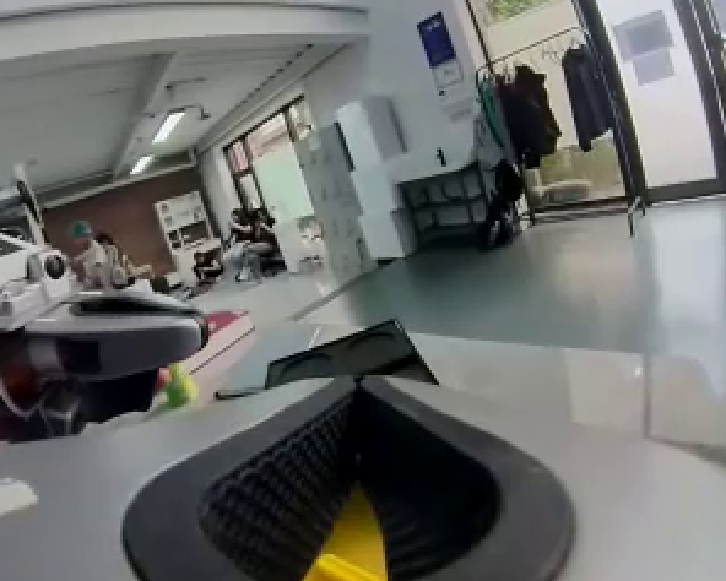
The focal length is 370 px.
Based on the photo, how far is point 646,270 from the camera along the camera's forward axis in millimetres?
1881

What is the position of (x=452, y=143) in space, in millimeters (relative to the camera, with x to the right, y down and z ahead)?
(865, -1370, 3260)

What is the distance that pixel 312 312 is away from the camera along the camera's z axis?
3.350 metres

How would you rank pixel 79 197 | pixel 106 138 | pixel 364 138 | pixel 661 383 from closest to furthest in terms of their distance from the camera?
pixel 661 383, pixel 364 138, pixel 106 138, pixel 79 197

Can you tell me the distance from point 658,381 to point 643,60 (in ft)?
10.121

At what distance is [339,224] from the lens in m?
4.235

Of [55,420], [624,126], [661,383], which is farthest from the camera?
[624,126]

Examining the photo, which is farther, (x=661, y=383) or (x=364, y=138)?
(x=364, y=138)

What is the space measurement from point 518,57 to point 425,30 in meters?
0.910

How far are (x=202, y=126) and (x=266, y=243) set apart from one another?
6.842ft

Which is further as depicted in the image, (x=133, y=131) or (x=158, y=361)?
(x=133, y=131)

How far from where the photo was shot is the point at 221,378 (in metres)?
0.737

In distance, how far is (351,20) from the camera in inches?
122.39

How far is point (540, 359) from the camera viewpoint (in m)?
0.496

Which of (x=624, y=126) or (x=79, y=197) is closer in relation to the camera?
(x=624, y=126)

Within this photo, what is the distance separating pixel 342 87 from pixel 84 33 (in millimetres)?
2791

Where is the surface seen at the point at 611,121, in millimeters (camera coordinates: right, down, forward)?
(1900, -1176, 2273)

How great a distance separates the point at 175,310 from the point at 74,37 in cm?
273.6

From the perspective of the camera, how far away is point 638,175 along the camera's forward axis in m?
2.548

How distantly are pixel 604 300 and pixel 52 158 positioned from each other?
6063 millimetres

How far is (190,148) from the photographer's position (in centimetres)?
521.4

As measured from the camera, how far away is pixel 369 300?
3101 millimetres

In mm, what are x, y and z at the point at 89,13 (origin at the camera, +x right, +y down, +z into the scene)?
(-1862, -1719, 1656)
